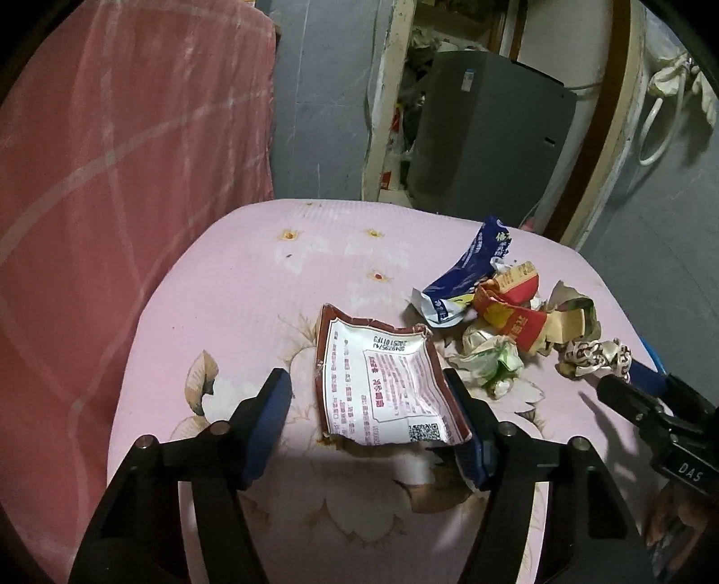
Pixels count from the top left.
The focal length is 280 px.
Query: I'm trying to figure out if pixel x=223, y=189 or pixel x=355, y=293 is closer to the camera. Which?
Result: Should be pixel x=355, y=293.
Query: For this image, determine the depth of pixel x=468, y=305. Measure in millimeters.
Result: Pixel x=468, y=305 sits about 150mm away.
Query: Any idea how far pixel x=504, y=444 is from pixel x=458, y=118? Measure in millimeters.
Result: Roughly 1116mm in a straight line.
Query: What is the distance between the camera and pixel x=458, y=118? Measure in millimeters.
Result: That's 830mm.
